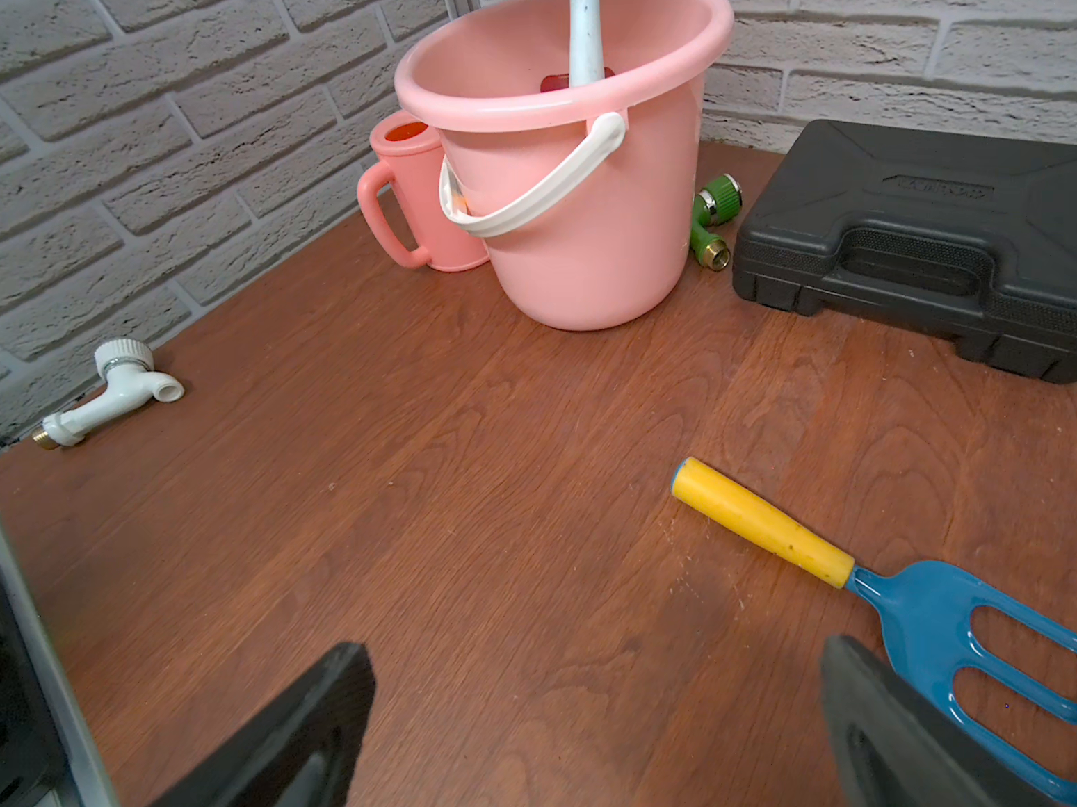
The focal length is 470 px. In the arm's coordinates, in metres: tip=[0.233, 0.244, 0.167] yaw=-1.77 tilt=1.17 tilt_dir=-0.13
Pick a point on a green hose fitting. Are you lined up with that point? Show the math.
Green hose fitting: pixel (719, 197)
Spot straight below the gripper: (654, 758)
Gap right in the image ~ 0.088 m
Gap up in the image ~ 0.397 m
Image right, in the arm's axes = (cos(yaw), sin(yaw)) = (cos(-1.77), sin(-1.77)) = (-0.198, -0.980)
Image up, in the arm's axes = (-sin(yaw), cos(yaw)) = (0.980, -0.198)
Move = gap right * image right + gap up * image up = 0.088 * (-0.198, -0.980) + 0.397 * (0.980, -0.198) = (0.372, -0.165) m
Goal = tip + move = (0.233, 0.244) + (0.372, -0.165) = (0.605, 0.079) m
Length of the move = sqrt(0.372**2 + (-0.165)**2) = 0.407 m
Lined up (within 0.02 m)? 0.407 >= 0.02, so no
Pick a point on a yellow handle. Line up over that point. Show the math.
Yellow handle: pixel (700, 484)
Spot straight below the gripper: (654, 758)
Gap right in the image ~ 0.037 m
Gap up in the image ~ 0.122 m
Image right, in the arm's axes = (cos(yaw), sin(yaw)) = (cos(-1.77), sin(-1.77)) = (-0.198, -0.980)
Image up, in the arm's axes = (-sin(yaw), cos(yaw)) = (0.980, -0.198)
Move = gap right * image right + gap up * image up = 0.037 * (-0.198, -0.980) + 0.122 * (0.980, -0.198) = (0.112, -0.060) m
Goal = tip + move = (0.233, 0.244) + (0.112, -0.060) = (0.345, 0.184) m
Length of the move = sqrt(0.112**2 + (-0.060)**2) = 0.127 m
Lined up to begin with (within 0.02 m)? 0.127 >= 0.02, so no
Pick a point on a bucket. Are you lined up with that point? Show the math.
Bucket: pixel (566, 177)
Spot straight below the gripper: (654, 758)
Gap right in the image ~ -0.025 m
Gap up in the image ~ 0.239 m
Image right, in the arm's axes = (cos(yaw), sin(yaw)) = (cos(-1.77), sin(-1.77)) = (-0.198, -0.980)
Image up, in the arm's axes = (-sin(yaw), cos(yaw)) = (0.980, -0.198)
Move = gap right * image right + gap up * image up = -0.025 * (-0.198, -0.980) + 0.239 * (0.980, -0.198) = (0.239, -0.023) m
Goal = tip + move = (0.233, 0.244) + (0.239, -0.023) = (0.472, 0.221) m
Length of the move = sqrt(0.239**2 + (-0.023)**2) = 0.240 m
Lined up (within 0.02 m)? 0.240 >= 0.02, so no
